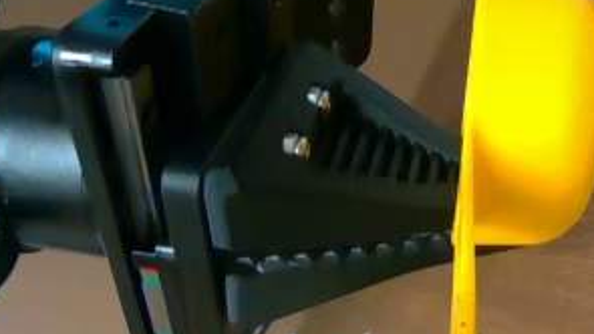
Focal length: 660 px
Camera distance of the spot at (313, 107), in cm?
16.1 cm
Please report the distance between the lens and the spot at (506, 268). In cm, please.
44.3 cm
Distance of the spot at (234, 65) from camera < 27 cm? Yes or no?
yes
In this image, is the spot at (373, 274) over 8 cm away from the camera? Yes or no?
yes
